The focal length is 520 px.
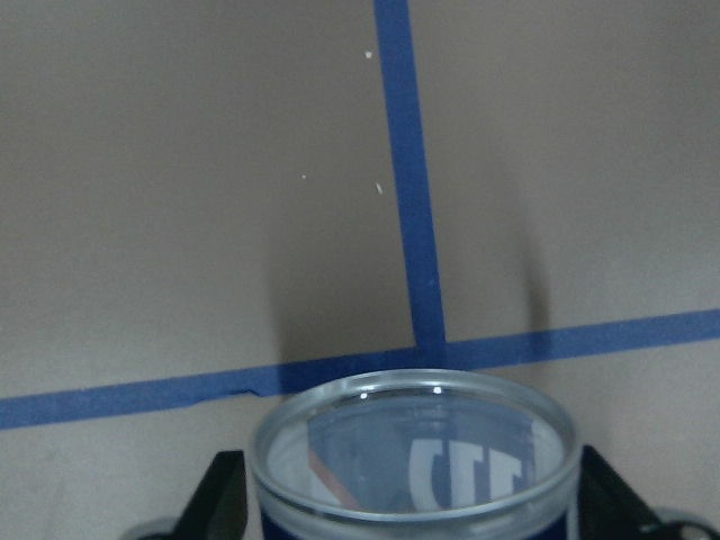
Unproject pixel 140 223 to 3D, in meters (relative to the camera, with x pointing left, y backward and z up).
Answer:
(0.067, -0.158, 0.015)

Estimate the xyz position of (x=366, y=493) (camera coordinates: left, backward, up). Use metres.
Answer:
(-0.001, -0.149, -0.063)

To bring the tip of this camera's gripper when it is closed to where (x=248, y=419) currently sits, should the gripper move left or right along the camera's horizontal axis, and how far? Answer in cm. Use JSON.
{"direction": "left", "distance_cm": 4.8}

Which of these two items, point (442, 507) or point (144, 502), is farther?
point (144, 502)

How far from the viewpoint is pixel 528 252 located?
16.3 cm

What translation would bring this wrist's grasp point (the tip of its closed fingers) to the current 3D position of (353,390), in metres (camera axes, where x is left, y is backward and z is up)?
(0.015, -0.001, 0.021)

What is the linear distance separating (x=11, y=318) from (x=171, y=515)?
0.079 m

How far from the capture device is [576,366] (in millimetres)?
168

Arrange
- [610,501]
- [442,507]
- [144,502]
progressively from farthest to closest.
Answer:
[144,502] > [442,507] > [610,501]

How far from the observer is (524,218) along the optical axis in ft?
0.532

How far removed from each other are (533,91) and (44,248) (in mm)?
155

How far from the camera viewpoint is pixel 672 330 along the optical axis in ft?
0.550

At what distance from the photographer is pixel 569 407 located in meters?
0.169

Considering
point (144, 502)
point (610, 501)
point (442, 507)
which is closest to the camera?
point (610, 501)

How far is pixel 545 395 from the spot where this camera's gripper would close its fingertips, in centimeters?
5.0

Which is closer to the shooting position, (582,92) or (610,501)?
(610,501)

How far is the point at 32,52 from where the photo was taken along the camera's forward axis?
15.1 centimetres

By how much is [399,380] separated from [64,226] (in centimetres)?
11.2

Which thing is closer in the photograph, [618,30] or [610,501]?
[610,501]

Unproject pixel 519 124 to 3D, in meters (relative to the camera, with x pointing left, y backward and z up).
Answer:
(-0.048, -0.159, 0.045)

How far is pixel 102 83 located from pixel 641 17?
0.162 meters

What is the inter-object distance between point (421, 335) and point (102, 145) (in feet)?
0.368

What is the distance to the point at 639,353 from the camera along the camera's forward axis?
0.168 meters

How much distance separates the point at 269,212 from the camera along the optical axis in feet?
0.521

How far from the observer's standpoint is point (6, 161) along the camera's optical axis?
0.154 meters

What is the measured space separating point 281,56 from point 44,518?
0.163 meters
